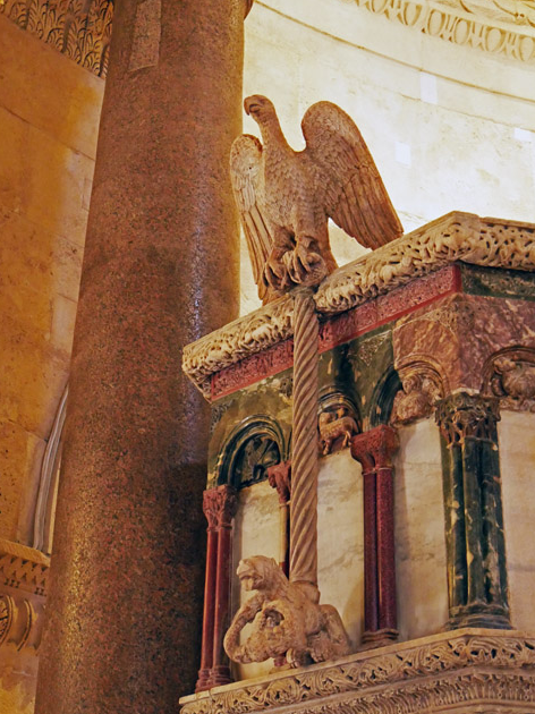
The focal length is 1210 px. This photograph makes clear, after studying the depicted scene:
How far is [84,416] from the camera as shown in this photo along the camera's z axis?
502cm

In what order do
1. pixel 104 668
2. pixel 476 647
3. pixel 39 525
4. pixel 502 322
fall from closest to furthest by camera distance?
pixel 476 647, pixel 502 322, pixel 104 668, pixel 39 525

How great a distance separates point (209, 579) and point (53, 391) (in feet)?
7.81

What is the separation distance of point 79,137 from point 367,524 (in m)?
3.97

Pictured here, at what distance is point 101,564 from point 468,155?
182 inches

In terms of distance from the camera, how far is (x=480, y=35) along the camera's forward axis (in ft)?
28.0

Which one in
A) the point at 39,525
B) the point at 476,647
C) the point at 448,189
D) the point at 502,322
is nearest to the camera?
the point at 476,647

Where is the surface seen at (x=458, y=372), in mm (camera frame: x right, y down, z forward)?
(566, 45, 3594)

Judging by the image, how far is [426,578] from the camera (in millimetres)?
3523

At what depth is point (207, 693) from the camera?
12.9 feet

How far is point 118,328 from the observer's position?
5.12m

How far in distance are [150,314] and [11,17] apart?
102 inches

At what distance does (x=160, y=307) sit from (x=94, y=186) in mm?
864

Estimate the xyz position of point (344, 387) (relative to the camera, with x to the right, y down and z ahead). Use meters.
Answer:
(0.25, 0.10, 4.04)

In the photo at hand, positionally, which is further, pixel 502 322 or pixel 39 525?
pixel 39 525

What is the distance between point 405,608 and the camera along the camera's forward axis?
3560mm

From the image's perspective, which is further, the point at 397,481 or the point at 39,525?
the point at 39,525

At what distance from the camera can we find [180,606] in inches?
182

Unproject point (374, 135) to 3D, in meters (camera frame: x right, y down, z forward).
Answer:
(0.70, -1.44, 7.88)

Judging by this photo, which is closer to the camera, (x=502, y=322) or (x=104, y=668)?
(x=502, y=322)

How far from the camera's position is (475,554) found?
3.37 m

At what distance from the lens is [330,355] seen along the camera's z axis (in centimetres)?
415

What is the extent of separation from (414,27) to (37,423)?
4011mm
